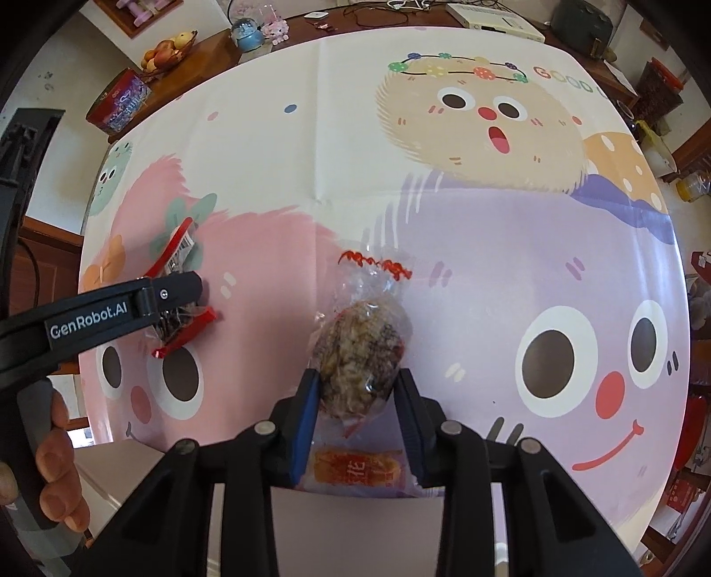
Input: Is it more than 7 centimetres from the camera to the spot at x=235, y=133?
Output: yes
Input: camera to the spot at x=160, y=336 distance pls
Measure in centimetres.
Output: The camera is 15.3 centimetres from the spot at x=160, y=336.
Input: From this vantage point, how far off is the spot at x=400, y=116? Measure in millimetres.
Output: I'd estimate 153 millimetres.
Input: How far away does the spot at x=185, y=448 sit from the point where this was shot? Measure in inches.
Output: The spot at x=185, y=448 sits about 2.5 inches away.
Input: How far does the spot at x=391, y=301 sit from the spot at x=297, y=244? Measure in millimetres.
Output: approx 64 millimetres
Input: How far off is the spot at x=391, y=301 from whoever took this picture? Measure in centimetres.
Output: Roughly 13.6 centimetres.
